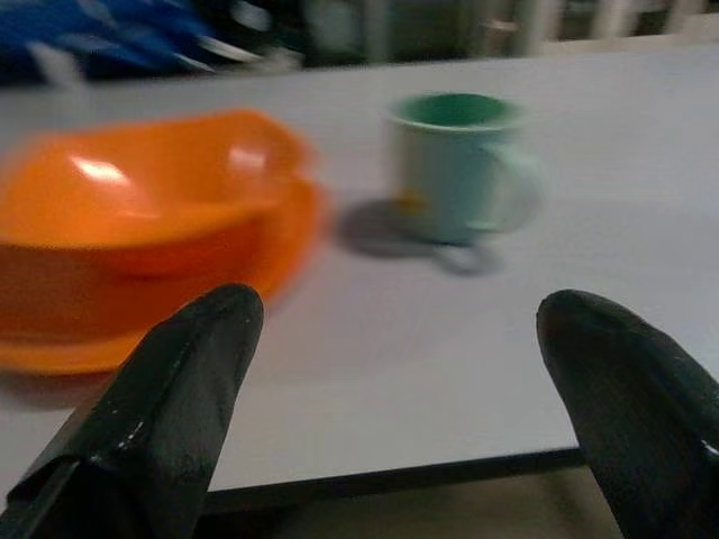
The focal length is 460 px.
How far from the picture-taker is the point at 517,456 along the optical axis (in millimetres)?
187

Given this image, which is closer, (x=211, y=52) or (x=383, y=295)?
(x=383, y=295)

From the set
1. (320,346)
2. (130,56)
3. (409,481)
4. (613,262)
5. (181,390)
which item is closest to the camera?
(181,390)

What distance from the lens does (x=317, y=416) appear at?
0.205 meters

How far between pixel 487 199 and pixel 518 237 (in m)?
0.047

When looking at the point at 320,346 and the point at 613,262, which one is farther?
the point at 613,262

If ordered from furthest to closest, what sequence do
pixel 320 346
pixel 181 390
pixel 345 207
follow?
pixel 345 207
pixel 320 346
pixel 181 390

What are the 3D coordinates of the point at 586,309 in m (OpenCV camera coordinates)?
(0.042, 0.008, 0.085)

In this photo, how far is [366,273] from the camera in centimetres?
28.7

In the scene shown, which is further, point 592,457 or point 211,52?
point 211,52

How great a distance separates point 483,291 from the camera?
0.885ft

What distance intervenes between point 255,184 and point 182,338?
0.266 meters

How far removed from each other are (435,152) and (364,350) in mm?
123

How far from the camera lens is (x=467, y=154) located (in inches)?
10.36

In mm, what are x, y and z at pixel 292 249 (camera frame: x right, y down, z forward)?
(-43, -12, 282)

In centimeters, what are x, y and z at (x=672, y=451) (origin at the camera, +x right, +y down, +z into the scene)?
(4.2, 2.5, 6.2)

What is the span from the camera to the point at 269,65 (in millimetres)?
800

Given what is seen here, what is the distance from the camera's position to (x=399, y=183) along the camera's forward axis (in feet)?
0.989

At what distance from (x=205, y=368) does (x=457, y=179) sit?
0.228m

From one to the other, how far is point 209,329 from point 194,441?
1.8 centimetres

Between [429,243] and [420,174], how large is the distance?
0.051 metres

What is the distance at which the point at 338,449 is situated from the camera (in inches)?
7.53

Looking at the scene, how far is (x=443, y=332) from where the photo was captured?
0.799 feet
